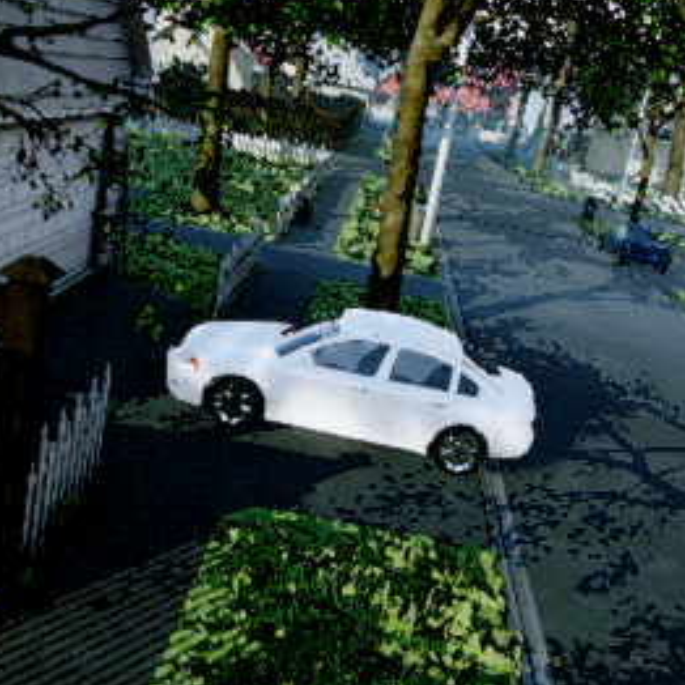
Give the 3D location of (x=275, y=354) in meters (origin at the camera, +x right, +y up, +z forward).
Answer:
(-0.70, -0.10, 10.25)

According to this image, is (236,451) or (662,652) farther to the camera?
(236,451)

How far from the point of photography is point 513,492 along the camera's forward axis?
10.2 meters

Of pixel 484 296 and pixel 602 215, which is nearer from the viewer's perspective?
pixel 484 296

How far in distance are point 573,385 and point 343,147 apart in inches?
1468

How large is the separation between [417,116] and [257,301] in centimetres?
448

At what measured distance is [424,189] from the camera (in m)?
37.6

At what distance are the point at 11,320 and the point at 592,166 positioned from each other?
70378mm

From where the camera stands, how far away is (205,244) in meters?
18.9

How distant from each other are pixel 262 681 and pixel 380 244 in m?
9.35

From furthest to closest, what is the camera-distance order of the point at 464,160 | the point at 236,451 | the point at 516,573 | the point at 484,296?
1. the point at 464,160
2. the point at 484,296
3. the point at 236,451
4. the point at 516,573

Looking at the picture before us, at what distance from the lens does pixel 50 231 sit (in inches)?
470

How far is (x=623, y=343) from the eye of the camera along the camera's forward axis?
17.7 metres

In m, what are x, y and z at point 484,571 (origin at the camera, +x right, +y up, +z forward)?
(1.48, -2.27, 8.46)

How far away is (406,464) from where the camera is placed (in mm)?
10376

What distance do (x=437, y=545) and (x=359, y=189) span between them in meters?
25.5

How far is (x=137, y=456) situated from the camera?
9.46 m

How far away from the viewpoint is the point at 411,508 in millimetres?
9350

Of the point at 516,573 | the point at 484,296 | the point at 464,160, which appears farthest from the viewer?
the point at 464,160

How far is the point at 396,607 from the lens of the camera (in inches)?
285

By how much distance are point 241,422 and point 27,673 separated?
4.30 metres

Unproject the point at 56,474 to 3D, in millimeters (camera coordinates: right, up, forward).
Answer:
(-2343, -1082, 7772)
